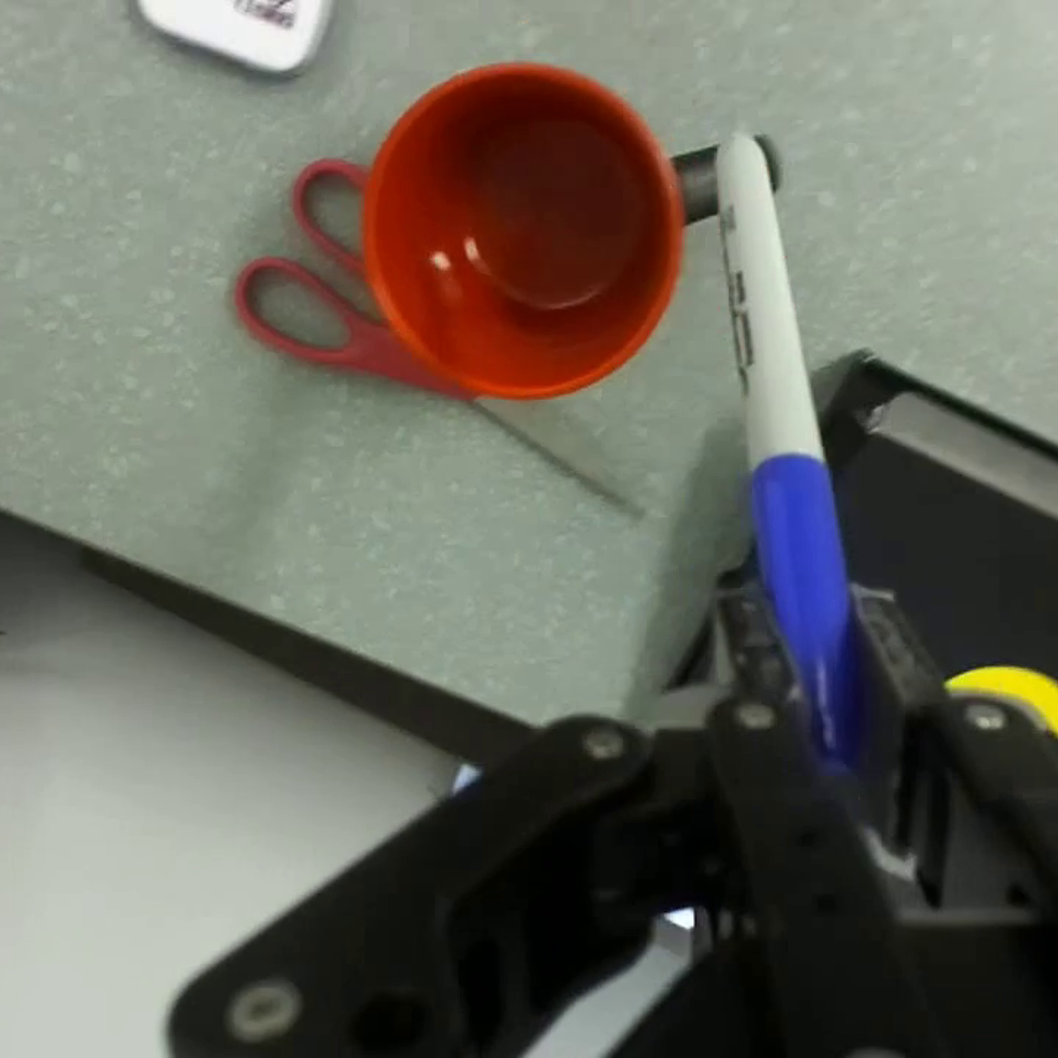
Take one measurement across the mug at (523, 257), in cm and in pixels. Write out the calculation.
Actual size ≈ 8.8 cm
Edges: (523, 63), (523, 398)
Apparent size = 398 - 63 = 335 px
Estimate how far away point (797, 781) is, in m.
0.107
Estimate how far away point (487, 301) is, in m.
0.361
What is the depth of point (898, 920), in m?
0.088
